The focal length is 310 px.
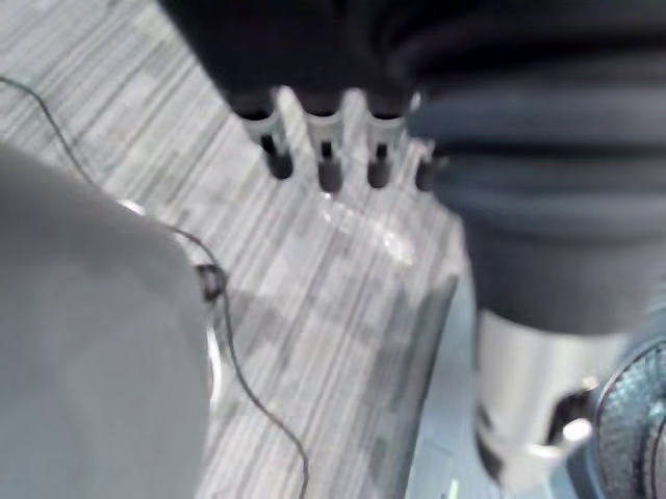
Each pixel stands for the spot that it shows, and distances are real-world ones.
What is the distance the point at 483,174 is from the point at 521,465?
5.81 inches

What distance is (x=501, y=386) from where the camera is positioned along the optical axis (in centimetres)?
12.0

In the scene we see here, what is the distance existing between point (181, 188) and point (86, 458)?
0.53 meters

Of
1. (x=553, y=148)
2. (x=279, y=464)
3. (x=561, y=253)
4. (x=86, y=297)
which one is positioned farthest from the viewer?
(x=279, y=464)

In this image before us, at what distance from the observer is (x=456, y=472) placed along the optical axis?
51.5 centimetres

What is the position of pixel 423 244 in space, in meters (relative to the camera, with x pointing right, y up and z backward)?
(0.199, 0.032, -0.769)

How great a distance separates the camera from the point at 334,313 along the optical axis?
64.3 cm

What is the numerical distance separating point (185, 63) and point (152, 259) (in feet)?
2.03

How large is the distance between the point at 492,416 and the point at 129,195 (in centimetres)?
62.5

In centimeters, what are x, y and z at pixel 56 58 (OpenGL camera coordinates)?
(-50.8, 35.4, -55.0)

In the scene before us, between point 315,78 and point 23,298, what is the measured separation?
0.483 feet

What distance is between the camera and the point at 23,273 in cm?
13.0

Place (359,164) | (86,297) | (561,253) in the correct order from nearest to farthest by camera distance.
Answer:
(561,253), (86,297), (359,164)

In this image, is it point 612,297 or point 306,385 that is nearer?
point 612,297

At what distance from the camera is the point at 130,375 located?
0.549 feet

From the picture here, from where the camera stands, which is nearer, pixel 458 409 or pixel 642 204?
pixel 642 204

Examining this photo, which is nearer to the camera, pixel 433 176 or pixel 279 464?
pixel 433 176

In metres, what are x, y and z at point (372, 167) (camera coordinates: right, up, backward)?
(0.014, 0.043, -0.149)

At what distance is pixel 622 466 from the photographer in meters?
0.36

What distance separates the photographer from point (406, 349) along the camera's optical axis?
687mm

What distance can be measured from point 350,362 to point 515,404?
0.54 meters

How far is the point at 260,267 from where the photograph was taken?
1.990ft

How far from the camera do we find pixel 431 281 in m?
0.75
